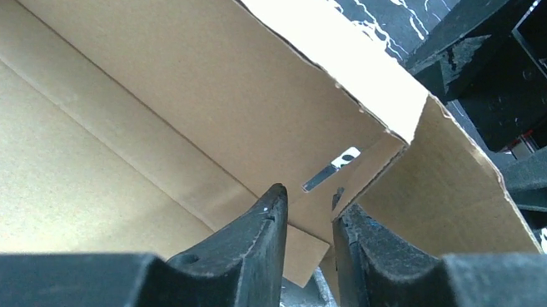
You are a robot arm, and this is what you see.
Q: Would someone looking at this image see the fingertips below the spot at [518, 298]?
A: No.
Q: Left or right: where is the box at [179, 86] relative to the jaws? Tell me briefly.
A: Left, judging by the image.
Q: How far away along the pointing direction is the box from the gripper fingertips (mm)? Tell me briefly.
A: About 47 mm, forward only.
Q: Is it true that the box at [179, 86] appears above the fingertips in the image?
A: Yes.
